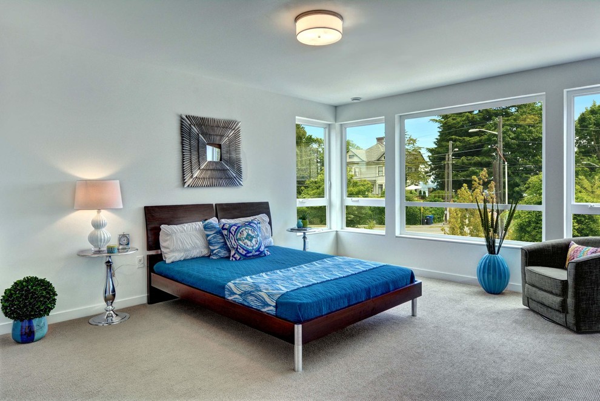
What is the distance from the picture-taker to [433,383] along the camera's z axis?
2449 millimetres

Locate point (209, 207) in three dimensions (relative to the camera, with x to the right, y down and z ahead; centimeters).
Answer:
(-110, 8, 472)

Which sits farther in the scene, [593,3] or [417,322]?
[417,322]

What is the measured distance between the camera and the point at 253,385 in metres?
2.45

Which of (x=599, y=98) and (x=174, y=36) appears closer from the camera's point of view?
(x=174, y=36)

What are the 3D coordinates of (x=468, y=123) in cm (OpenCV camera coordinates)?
(218, -100, 507)

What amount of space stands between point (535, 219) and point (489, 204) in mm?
539

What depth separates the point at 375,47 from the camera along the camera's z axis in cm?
360

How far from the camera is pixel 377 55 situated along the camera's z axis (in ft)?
12.5

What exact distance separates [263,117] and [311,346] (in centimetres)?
329

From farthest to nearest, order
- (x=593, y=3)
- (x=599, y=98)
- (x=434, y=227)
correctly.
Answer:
(x=434, y=227) > (x=599, y=98) > (x=593, y=3)

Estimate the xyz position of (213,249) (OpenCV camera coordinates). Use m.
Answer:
(-0.93, 0.53, 4.21)

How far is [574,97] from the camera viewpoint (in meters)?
4.20

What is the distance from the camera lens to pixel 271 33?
3244mm

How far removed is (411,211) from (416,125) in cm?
123

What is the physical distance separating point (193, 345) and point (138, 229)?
5.34 ft

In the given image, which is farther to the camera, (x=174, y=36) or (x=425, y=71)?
(x=425, y=71)

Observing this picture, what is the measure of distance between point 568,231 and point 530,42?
207 cm

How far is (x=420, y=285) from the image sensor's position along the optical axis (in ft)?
12.1

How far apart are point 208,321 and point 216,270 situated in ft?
1.57

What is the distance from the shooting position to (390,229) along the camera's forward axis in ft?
18.9

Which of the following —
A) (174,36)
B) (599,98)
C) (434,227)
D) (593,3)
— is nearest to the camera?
(593,3)

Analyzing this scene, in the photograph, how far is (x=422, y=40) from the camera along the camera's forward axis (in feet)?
11.2
